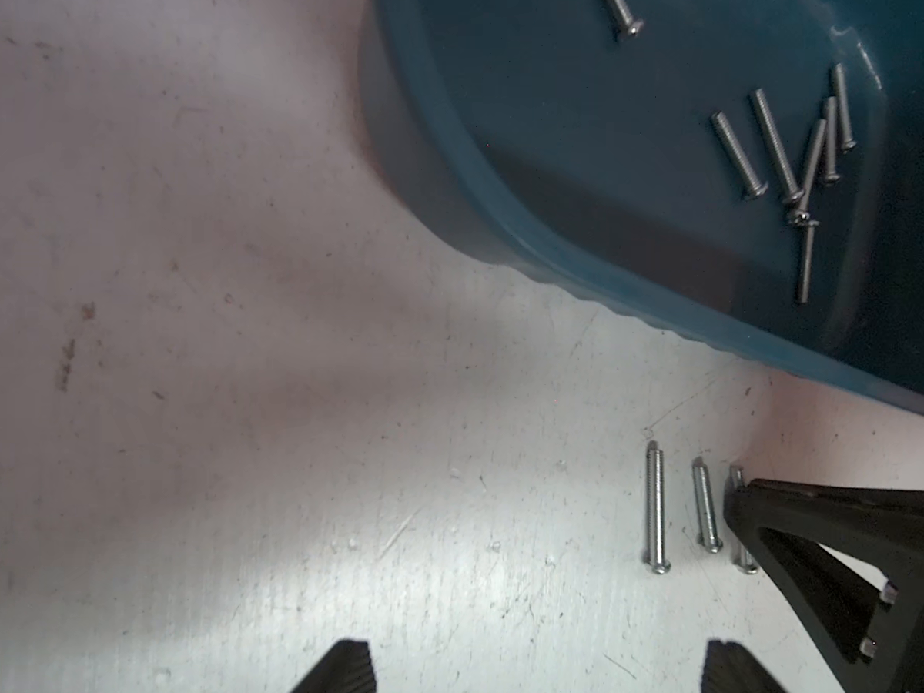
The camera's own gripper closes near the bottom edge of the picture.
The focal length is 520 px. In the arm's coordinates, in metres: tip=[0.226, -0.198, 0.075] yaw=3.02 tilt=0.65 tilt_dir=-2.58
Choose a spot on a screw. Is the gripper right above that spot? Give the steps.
Screw: at (755, 186)
Going straight down, the gripper lands at: (420, 552)
Gap right in the image ≈ 0.128 m
Gap up in the image ≈ 0.110 m
Image right, in the arm's axes = (cos(yaw), sin(yaw)) = (cos(3.02), sin(3.02)) = (-0.993, 0.121)
Image up, in the arm's axes = (-sin(yaw), cos(yaw)) = (-0.121, -0.993)
Move = gap right × image right + gap up × image up = 0.128 × (-0.993, 0.121) + 0.110 × (-0.121, -0.993) = (-0.140, -0.094) m
Target = tip + move = (0.226, -0.198) + (-0.140, -0.094) = (0.086, -0.292) m
Distance to move = √((-0.140)² + (-0.094)²) = 0.169 m
Lined up (within 0.02 m)? 0.169 ≥ 0.02, so no
